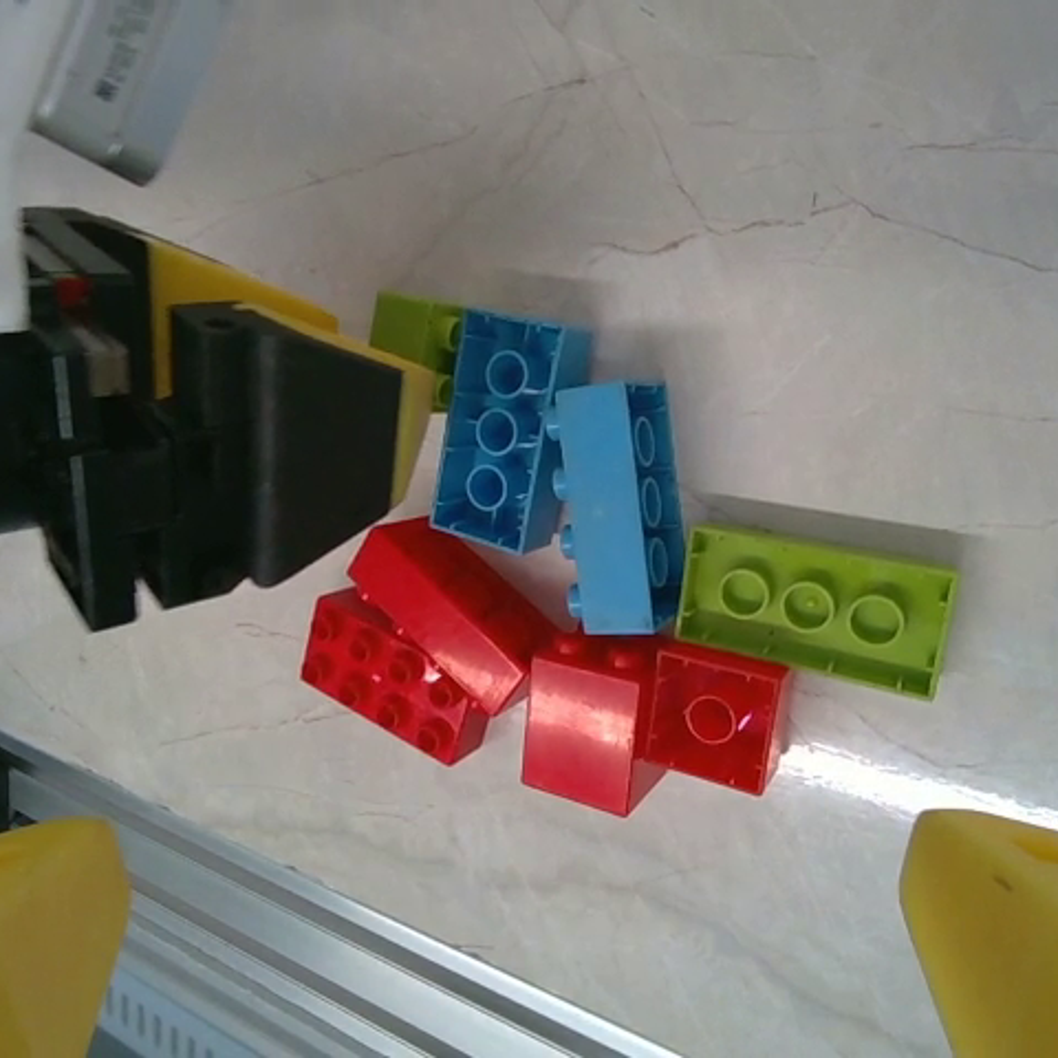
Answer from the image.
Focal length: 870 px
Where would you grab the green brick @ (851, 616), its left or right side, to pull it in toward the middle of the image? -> left
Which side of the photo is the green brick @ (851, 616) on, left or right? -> right
